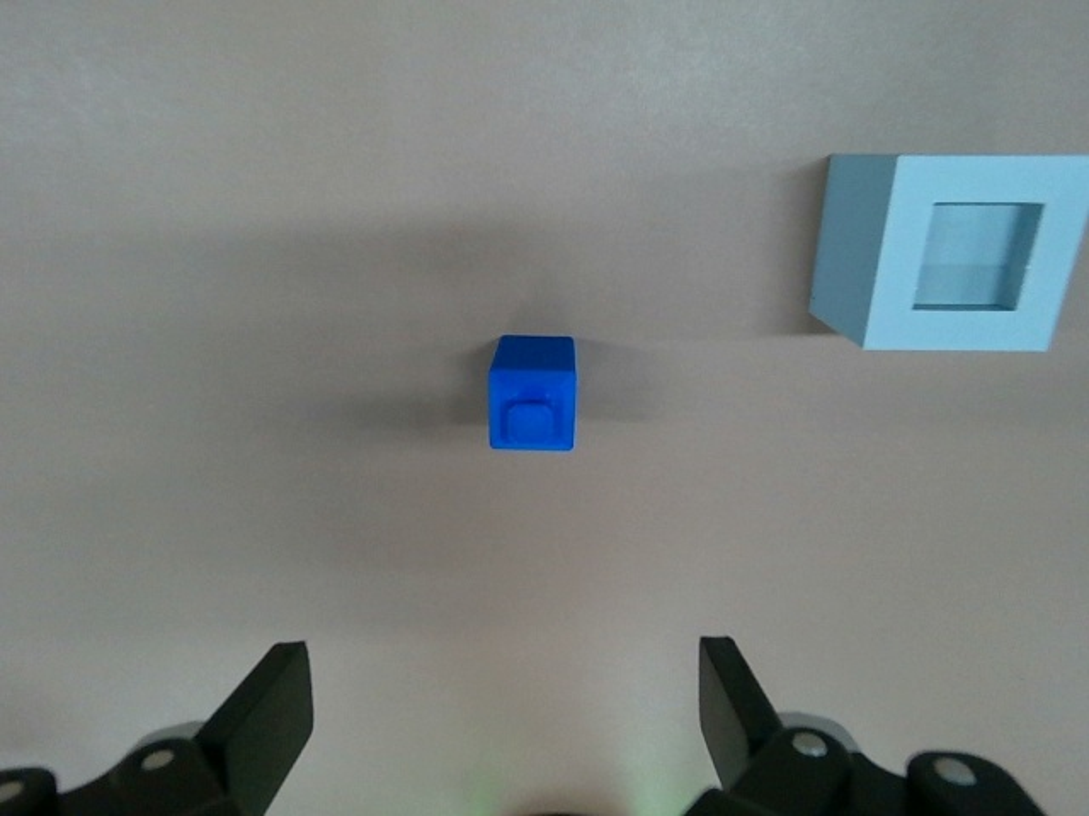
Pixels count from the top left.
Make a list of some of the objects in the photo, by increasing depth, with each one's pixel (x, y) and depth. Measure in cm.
- light blue box: [916, 252], 30.2 cm
- blue cube: [531, 378], 34.1 cm

